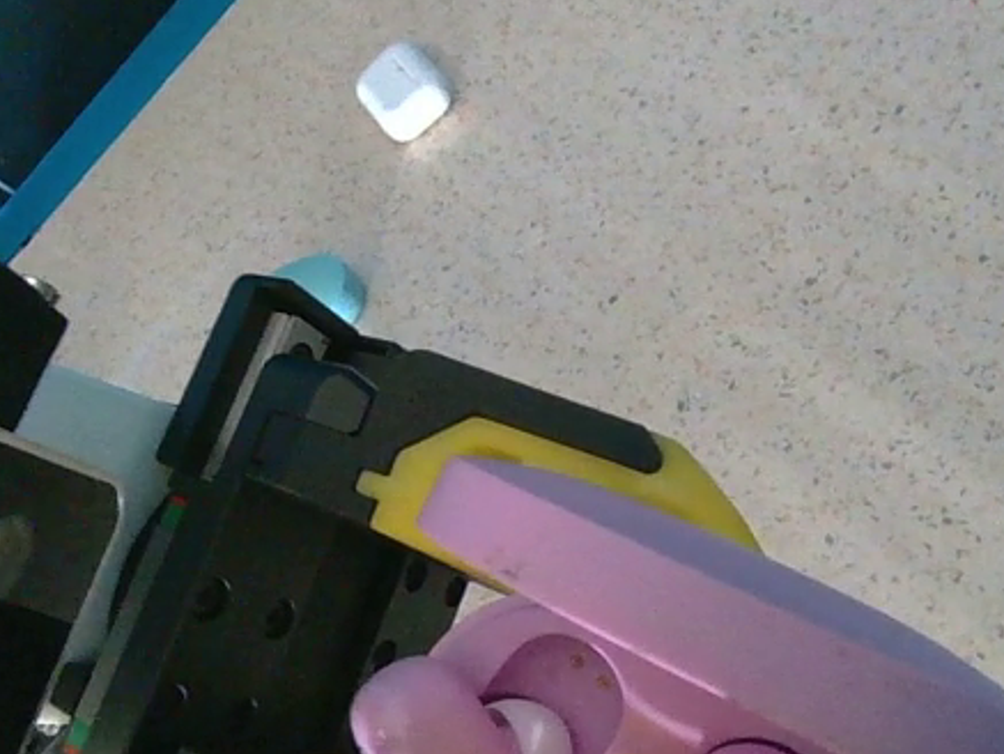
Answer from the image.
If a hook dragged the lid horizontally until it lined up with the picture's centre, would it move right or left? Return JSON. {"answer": "left"}
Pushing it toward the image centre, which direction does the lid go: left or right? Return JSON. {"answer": "left"}
